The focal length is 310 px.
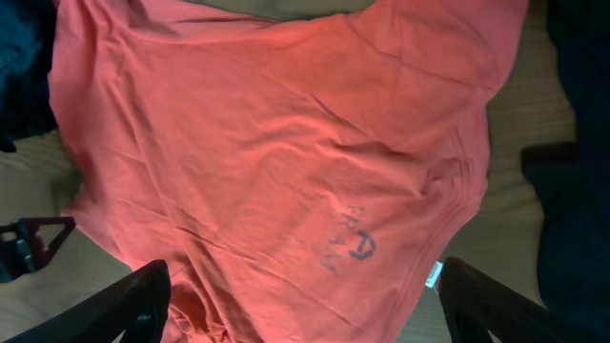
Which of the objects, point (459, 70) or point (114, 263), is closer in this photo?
point (459, 70)

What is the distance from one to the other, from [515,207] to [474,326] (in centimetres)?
31.8

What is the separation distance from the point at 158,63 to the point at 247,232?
273 mm

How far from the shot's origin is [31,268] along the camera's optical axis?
1.212 ft

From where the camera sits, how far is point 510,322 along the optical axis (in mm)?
64

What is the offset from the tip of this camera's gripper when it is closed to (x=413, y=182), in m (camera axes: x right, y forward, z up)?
(0.131, 0.268, 0.020)

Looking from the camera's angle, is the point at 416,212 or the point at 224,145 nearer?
the point at 416,212

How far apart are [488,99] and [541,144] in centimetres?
7.3

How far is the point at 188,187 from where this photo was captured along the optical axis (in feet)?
1.44

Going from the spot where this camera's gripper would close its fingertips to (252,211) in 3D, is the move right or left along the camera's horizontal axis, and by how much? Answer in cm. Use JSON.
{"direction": "left", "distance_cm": 6.7}

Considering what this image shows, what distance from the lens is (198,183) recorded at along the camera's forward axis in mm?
434

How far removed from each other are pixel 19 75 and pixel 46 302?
372mm

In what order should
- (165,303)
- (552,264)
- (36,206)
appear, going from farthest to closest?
1. (36,206)
2. (552,264)
3. (165,303)

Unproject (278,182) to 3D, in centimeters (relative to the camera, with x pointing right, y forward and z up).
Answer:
(-3.0, 40.5, -1.6)

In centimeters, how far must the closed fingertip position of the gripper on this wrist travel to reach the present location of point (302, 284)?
32.8

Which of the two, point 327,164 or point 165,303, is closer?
point 165,303

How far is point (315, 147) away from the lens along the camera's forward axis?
391mm

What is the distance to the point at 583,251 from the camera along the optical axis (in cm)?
31.0

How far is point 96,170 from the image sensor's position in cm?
47.8

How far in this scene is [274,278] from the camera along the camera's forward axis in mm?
411

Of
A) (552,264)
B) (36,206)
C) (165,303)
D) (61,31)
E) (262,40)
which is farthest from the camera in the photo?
(36,206)

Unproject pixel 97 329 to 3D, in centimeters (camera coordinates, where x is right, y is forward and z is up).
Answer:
(-4.2, 6.3, -3.3)

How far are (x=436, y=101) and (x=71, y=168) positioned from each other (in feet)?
1.79

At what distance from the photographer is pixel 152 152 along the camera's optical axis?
0.45 metres

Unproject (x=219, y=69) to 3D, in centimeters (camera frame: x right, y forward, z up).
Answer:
(-11.2, 41.8, 13.7)

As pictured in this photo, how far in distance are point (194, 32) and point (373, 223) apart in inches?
13.74

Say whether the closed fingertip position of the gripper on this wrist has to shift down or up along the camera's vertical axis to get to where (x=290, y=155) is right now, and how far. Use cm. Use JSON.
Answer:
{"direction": "up", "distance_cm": 5.3}
